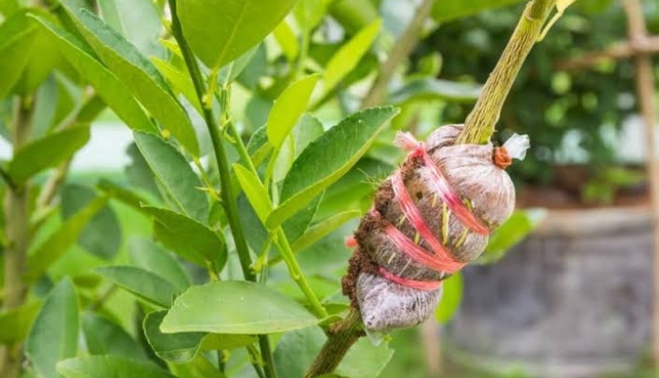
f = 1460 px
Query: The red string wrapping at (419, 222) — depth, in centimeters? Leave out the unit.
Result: 72.9
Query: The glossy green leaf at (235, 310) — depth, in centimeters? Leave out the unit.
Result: 73.4
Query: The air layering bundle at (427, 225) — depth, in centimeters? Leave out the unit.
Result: 72.8
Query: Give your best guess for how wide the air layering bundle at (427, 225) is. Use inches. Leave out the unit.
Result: 2.4
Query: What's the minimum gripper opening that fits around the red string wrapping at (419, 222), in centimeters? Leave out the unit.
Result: 6.7
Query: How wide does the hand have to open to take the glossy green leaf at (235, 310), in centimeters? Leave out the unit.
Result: 2.6
